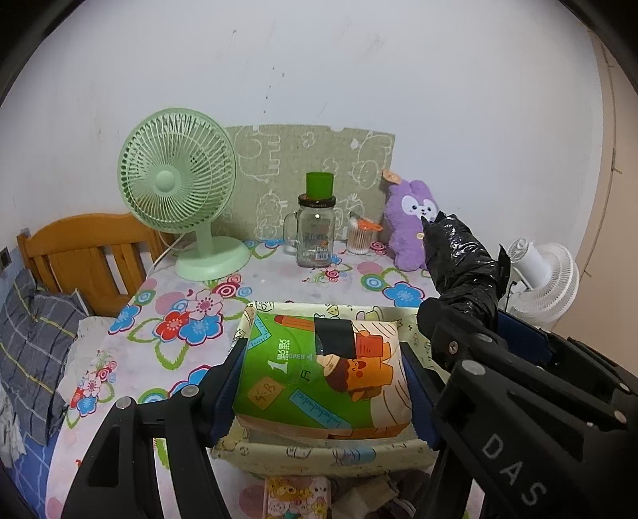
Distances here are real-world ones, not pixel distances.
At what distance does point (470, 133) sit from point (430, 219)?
0.980ft

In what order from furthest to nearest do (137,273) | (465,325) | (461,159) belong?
(137,273)
(461,159)
(465,325)

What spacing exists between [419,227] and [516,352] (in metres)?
0.43

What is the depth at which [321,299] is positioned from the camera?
420 mm

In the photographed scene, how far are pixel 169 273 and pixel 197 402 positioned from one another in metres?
0.49

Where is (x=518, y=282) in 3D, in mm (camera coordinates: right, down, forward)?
(601, 10, 569)

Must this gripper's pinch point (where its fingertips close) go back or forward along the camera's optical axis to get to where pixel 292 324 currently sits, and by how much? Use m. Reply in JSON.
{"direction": "back", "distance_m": 0.020}

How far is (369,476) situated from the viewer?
17.2 cm

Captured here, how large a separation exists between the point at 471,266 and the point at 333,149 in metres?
0.49

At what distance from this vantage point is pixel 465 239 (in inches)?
5.09

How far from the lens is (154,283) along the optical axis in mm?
426

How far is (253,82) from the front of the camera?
15.58 inches

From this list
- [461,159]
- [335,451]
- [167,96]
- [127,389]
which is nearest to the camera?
[335,451]

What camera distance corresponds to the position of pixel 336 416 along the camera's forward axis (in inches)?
3.33

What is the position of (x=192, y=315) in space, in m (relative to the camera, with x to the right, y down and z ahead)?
(-0.213, 0.059, 0.362)

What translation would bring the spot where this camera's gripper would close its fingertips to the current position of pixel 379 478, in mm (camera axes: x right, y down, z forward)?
(53, 147, 35)

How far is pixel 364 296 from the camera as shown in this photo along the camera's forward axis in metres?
0.43

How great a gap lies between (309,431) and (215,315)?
329mm

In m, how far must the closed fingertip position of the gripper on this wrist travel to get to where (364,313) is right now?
0.13

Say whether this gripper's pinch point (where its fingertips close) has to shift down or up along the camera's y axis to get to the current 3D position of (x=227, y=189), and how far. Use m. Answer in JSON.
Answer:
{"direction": "up", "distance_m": 0.178}

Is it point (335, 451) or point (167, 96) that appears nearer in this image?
point (335, 451)

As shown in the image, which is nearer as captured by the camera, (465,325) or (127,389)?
(465,325)

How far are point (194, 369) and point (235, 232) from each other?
40.0 centimetres

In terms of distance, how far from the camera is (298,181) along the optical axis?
0.54m

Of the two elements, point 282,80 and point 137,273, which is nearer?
point 282,80

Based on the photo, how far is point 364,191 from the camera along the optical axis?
1.854 ft

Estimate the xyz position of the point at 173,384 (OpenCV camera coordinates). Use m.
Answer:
(-0.189, 0.134, 0.252)
